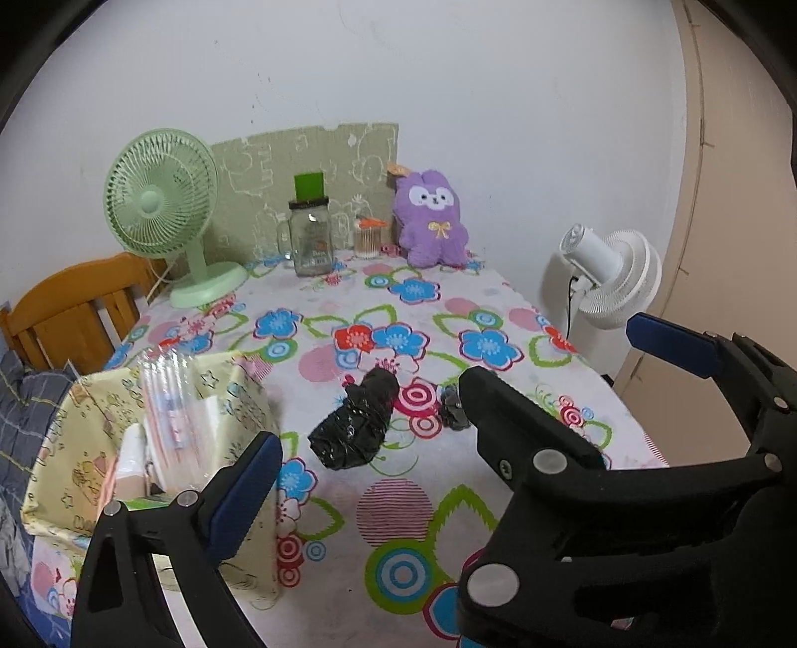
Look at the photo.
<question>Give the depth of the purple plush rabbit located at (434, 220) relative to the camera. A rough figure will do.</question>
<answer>54 cm</answer>
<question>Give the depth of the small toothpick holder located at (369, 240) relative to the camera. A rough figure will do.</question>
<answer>58 cm</answer>
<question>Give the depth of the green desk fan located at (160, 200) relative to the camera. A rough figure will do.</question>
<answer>30 cm</answer>
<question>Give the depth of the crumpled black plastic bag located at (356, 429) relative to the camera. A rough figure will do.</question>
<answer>23 cm</answer>
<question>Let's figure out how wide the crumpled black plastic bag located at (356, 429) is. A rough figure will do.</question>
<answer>5 cm</answer>
